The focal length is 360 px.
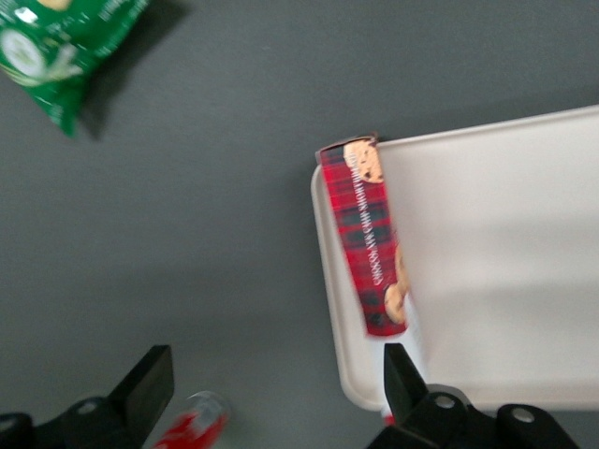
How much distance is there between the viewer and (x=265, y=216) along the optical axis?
0.349m

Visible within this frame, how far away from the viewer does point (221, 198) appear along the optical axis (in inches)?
13.95

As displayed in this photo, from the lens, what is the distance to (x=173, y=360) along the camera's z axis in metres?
0.401

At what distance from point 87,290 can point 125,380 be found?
1.113 ft

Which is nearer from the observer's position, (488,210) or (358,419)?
(488,210)

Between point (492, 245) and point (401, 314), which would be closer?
point (401, 314)

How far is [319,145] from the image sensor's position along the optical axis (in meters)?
0.327

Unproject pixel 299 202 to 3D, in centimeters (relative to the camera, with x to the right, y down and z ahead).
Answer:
(-0.3, -2.5, 34.1)

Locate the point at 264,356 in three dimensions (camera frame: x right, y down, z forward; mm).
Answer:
(-40, 133, 378)

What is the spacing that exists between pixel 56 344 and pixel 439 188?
45.9 centimetres

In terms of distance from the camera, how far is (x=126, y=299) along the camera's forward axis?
1.302 ft

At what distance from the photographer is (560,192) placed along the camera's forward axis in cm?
29.6

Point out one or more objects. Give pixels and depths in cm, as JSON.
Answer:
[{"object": "green chips bag", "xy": [56, 47], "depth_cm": 31.0}, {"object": "red cookie box", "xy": [365, 238], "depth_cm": 24.4}, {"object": "red bottle", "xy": [193, 427], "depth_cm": 39.0}, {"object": "tray", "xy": [496, 242], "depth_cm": 31.3}]

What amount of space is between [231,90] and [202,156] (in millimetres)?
68

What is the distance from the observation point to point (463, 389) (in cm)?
34.3

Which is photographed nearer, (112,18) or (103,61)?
(112,18)

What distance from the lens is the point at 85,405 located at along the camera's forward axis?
104 millimetres

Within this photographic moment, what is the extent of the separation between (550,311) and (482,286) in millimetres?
61
